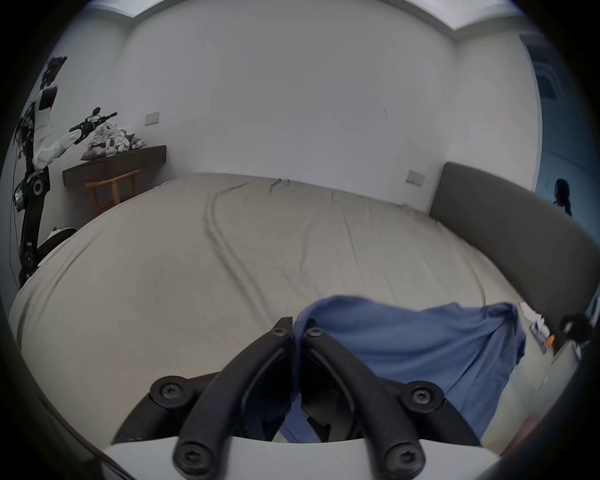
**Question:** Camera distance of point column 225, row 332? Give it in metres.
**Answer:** 0.235 metres

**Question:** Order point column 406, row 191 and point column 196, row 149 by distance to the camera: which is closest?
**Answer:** Point column 196, row 149

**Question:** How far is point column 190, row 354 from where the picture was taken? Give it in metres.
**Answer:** 0.187 metres

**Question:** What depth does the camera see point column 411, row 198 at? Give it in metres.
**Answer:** 1.274 metres

